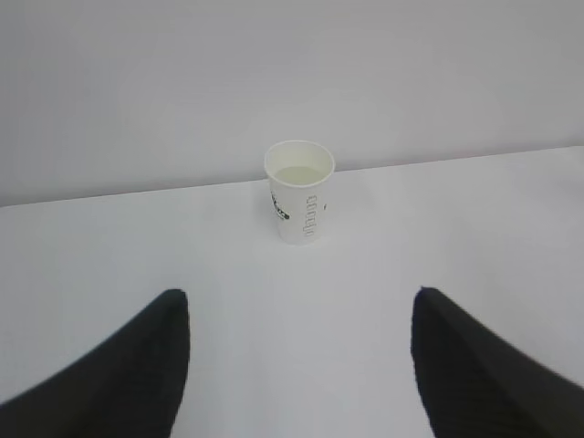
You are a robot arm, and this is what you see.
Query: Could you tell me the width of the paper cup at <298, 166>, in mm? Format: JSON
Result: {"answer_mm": 64}
